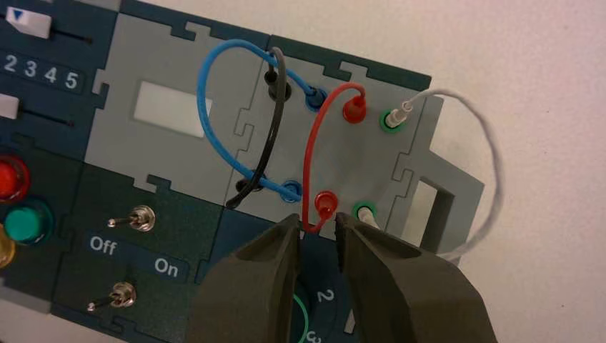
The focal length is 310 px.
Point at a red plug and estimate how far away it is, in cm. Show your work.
Pixel: (354, 107)
Edges: (354, 96), (354, 123)
Apparent size = 123 - 96 = 27 px
True size ≈ 1.6 cm
Distance from the camera = focal length * true size / apparent size = 310 * 1.6 / 27 = 18.4 cm
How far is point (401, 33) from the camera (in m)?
0.260
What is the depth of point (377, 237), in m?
0.105
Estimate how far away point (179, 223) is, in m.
0.195
